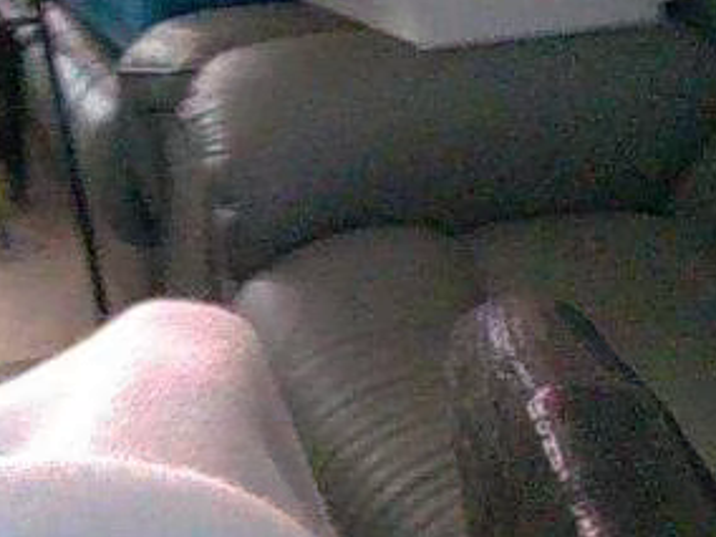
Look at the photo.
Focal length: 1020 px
Query: Tell me the distance between the camera and the spot at pixel x=341, y=414.
Result: 0.756 m
Query: distance from camera to the spot at pixel x=692, y=69?
Result: 1.047 m
Query: Compare the depth of the spot at pixel x=271, y=218 and the spot at pixel x=147, y=225; which is closer to the camera?
Result: the spot at pixel x=271, y=218
Query: need distance the spot at pixel x=528, y=218 to the spot at pixel x=271, y=218
Result: 0.264 m
Query: Guess how far the spot at pixel x=114, y=162 is from the lens.
Result: 1.184 m
Query: Give me the range from the camera to the spot at pixel x=528, y=218.
Result: 0.990 m
Query: What's the distance from my viewpoint to the spot at pixel x=238, y=298?
Result: 0.903 m
